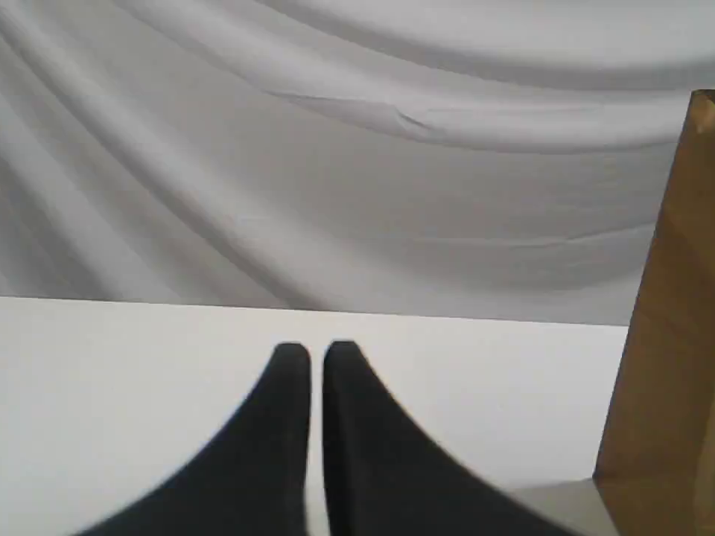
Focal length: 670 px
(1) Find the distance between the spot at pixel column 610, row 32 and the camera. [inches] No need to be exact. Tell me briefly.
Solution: The spot at pixel column 610, row 32 sits 44 in from the camera.
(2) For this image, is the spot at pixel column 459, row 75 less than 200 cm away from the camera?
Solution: yes
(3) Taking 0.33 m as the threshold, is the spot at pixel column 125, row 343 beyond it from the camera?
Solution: yes
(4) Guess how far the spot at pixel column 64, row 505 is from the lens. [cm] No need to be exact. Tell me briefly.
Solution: The distance from the camera to the spot at pixel column 64, row 505 is 44 cm.
